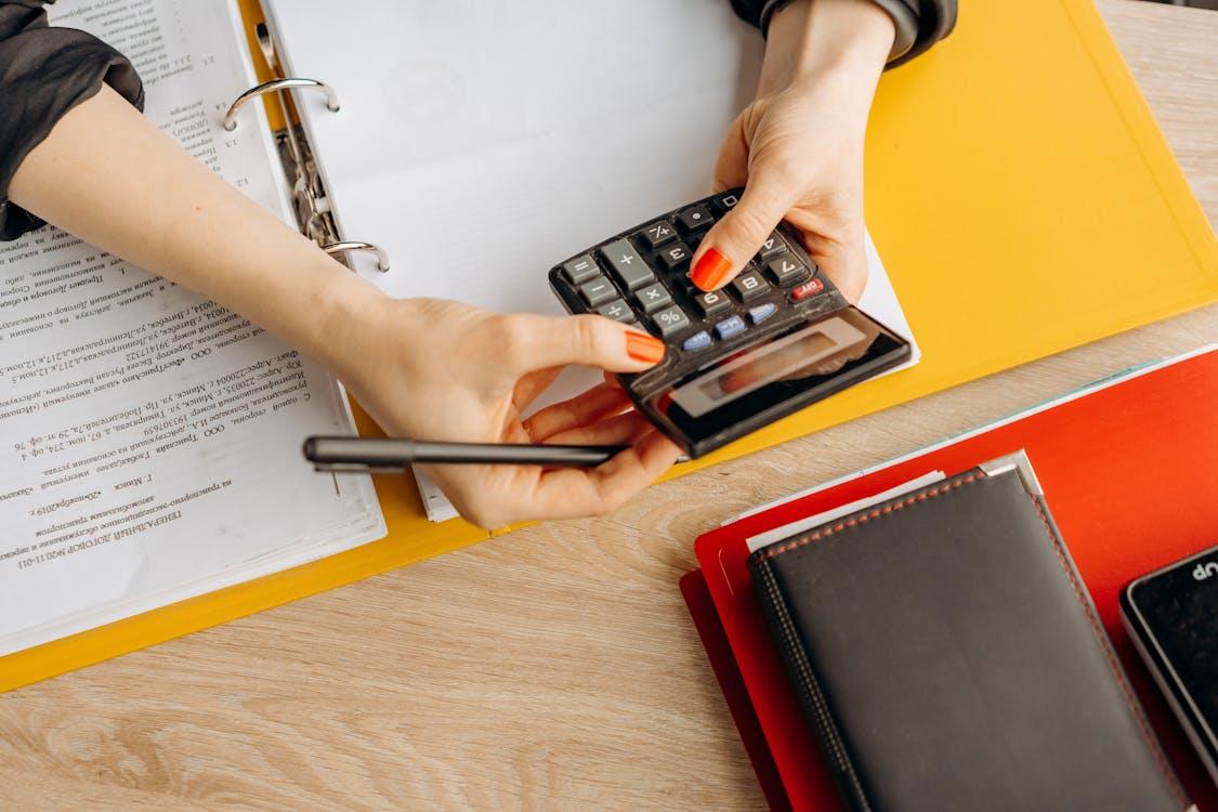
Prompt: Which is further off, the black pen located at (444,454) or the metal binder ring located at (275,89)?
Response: My answer is the metal binder ring.

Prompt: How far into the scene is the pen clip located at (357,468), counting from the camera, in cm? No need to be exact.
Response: The camera is 48 cm from the pen clip located at (357,468).

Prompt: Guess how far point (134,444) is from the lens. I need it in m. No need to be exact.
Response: 0.61 m.

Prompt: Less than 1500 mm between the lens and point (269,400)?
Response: Yep.

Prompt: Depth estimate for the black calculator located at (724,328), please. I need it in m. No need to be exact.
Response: Close to 0.56 m.

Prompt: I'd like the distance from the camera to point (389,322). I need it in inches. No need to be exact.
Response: 22 in from the camera.

